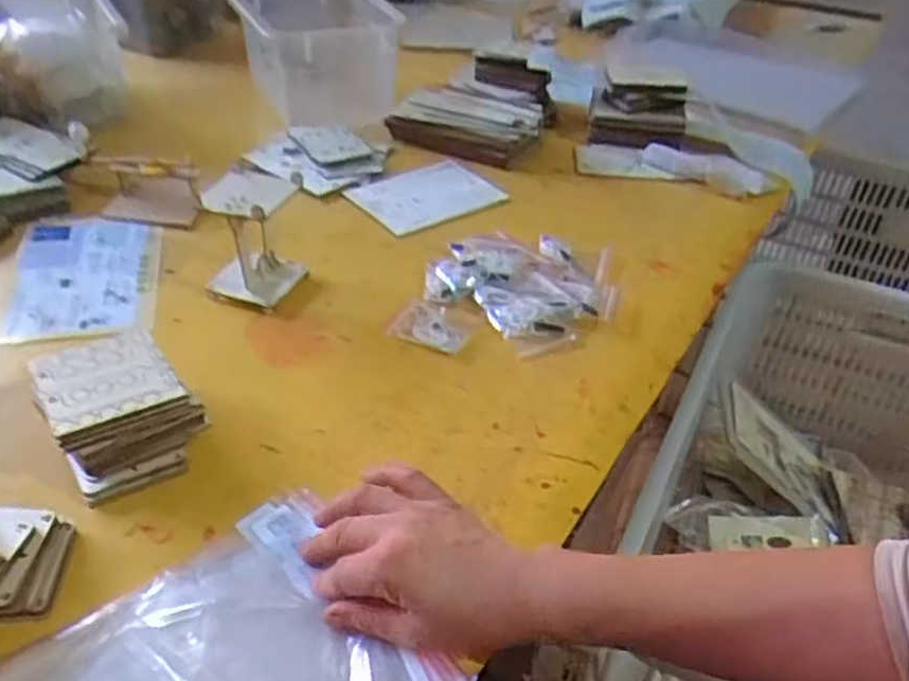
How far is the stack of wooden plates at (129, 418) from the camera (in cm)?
58.5
